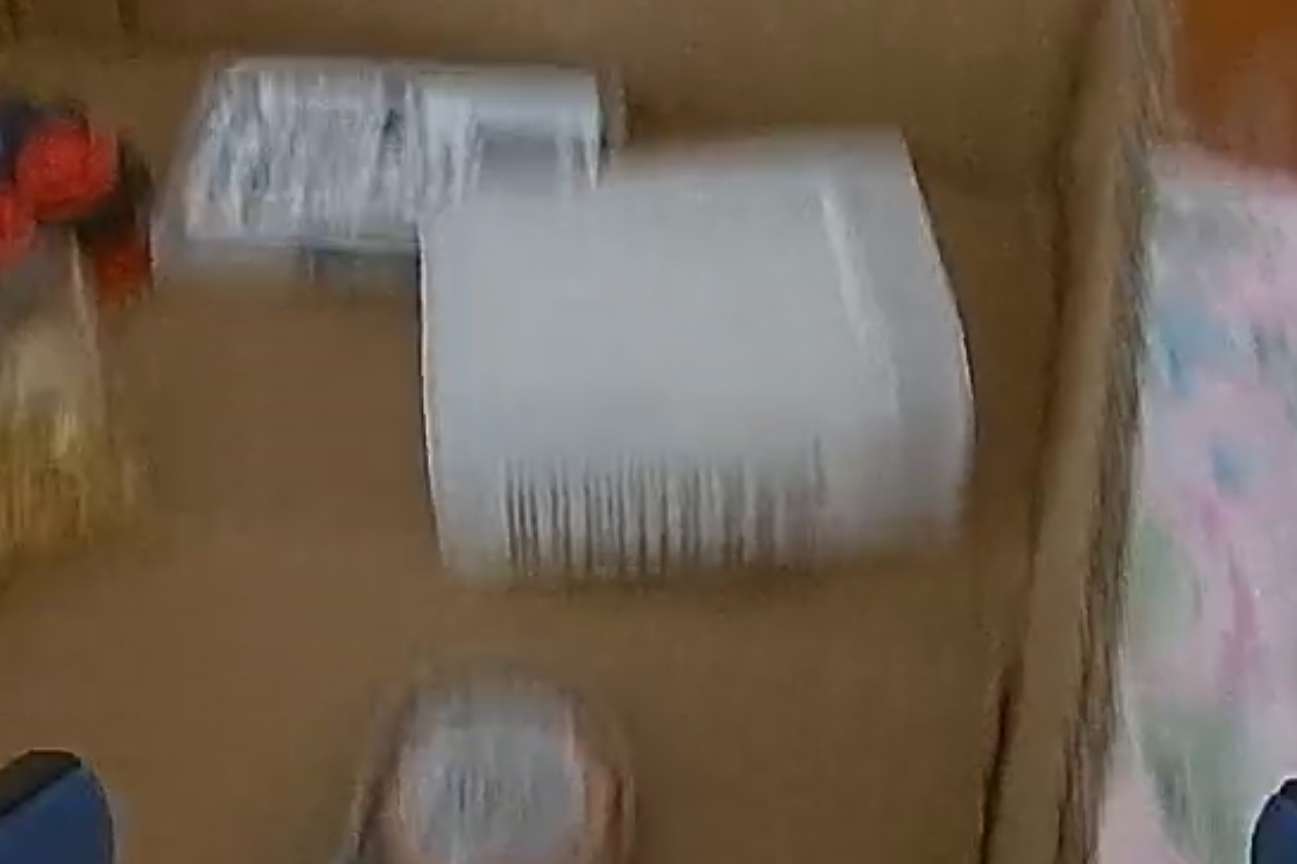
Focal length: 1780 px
Before I do anything, I need to know how wide the white container is.
0.083 m
